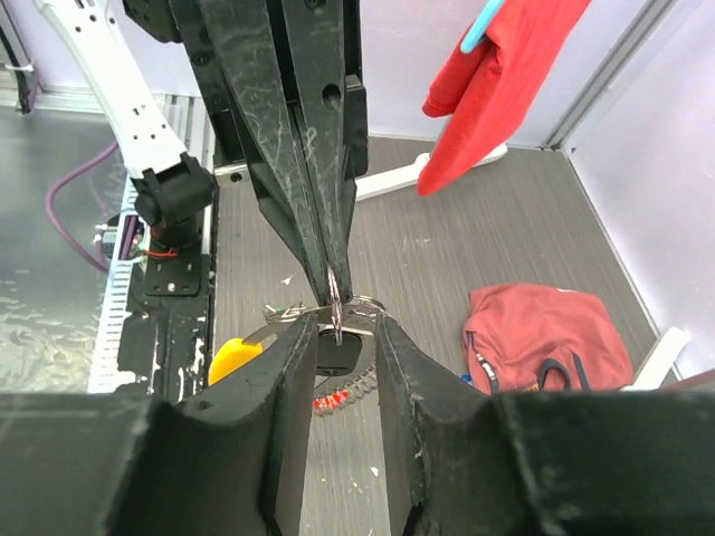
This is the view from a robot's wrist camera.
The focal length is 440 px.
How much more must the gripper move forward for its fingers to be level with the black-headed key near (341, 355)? Approx. 0.9 centimetres
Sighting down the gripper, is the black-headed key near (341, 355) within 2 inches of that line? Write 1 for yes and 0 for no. 1
